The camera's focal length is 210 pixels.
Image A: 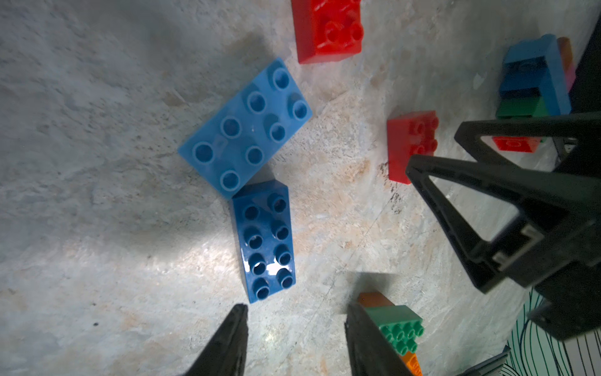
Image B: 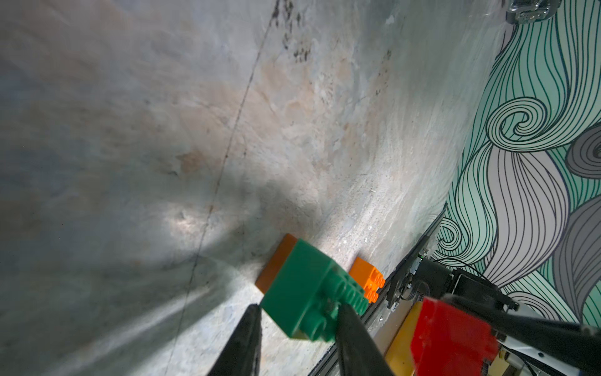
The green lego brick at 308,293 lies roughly 1.3 cm from the fingertips.
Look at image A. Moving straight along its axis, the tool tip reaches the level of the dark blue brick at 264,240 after 3.4 cm.
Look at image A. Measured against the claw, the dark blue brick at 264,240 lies left.
